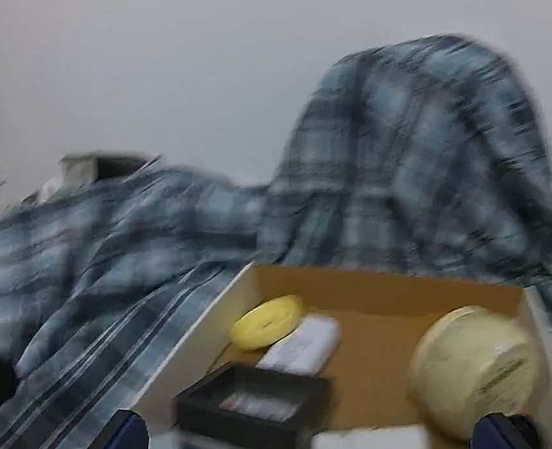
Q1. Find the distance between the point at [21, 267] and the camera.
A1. 14.6 in.

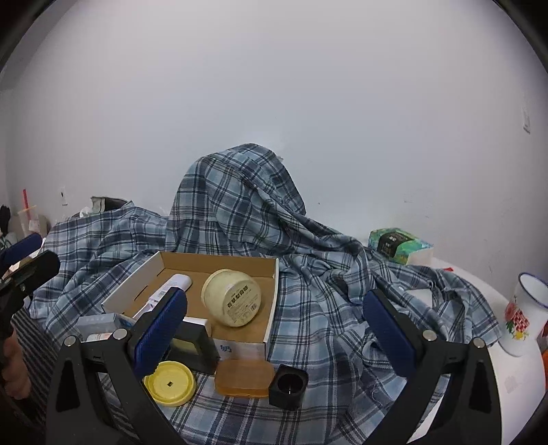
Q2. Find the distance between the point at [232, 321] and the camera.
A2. 9.5 in.

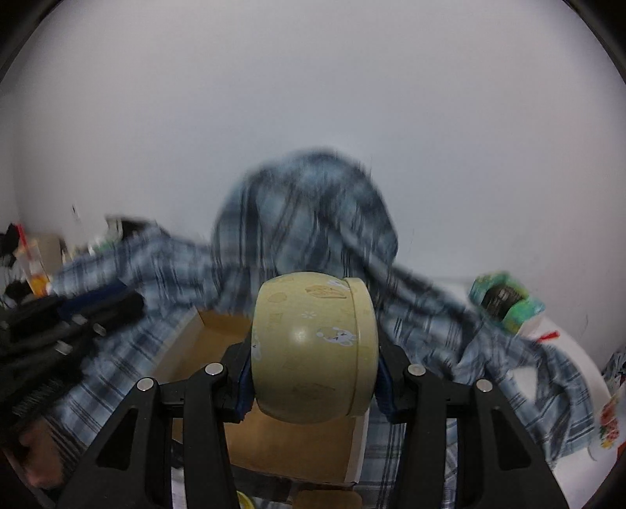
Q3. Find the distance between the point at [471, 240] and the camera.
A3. 15.4 in.

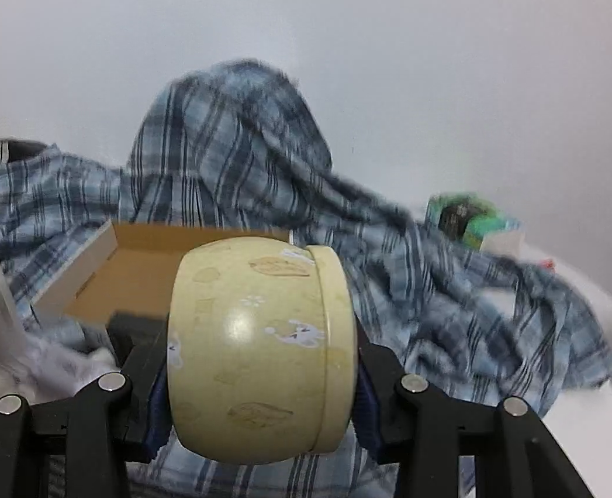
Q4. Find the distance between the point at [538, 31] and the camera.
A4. 17.1 in.

